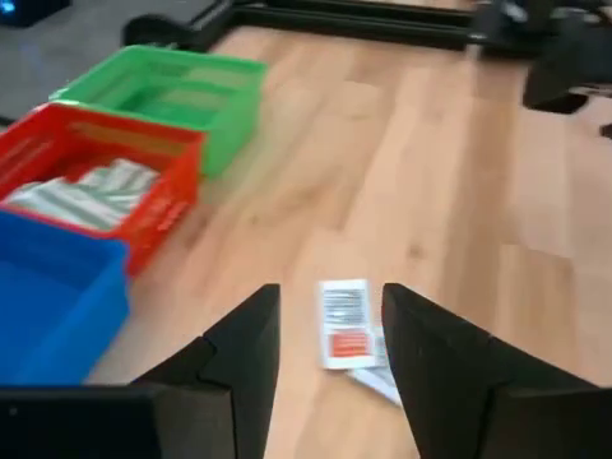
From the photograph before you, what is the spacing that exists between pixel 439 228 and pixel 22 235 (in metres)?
0.28

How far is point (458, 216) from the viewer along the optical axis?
1.022 feet

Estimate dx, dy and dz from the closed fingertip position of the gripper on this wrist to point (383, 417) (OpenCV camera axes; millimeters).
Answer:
(33, 78, 106)

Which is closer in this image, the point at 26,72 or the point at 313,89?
the point at 313,89

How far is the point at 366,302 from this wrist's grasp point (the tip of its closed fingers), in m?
0.16

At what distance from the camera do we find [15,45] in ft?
8.75

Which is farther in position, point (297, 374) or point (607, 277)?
point (607, 277)

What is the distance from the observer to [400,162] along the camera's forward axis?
35.6 centimetres

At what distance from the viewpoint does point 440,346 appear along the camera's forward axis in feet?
0.24

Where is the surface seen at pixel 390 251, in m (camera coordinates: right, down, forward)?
(0.059, 0.016, 0.290)

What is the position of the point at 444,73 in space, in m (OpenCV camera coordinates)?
(0.152, -0.172, 0.458)

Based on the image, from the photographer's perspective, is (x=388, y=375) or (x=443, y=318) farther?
(x=388, y=375)

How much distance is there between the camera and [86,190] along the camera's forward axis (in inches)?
12.12

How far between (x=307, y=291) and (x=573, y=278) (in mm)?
173

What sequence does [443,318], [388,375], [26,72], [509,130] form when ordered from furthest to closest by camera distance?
[26,72], [509,130], [388,375], [443,318]

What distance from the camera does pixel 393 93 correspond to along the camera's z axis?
43.3cm

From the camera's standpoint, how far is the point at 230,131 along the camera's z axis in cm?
34.1

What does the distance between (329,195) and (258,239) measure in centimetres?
7.0

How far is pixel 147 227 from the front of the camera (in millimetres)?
266

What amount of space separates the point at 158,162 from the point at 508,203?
0.901 ft

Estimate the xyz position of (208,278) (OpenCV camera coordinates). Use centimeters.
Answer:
(-6.6, 3.3, 27.9)

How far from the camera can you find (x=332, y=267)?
283 mm

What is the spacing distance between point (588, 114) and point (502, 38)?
131mm

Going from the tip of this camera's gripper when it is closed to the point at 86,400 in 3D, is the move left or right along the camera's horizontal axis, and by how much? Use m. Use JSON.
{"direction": "left", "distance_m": 0.026}

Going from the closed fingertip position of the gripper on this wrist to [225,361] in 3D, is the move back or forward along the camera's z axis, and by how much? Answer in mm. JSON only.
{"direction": "back", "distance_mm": 45}

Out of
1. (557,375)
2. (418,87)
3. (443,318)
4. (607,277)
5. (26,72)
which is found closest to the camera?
(557,375)

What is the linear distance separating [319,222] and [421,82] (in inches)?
9.21
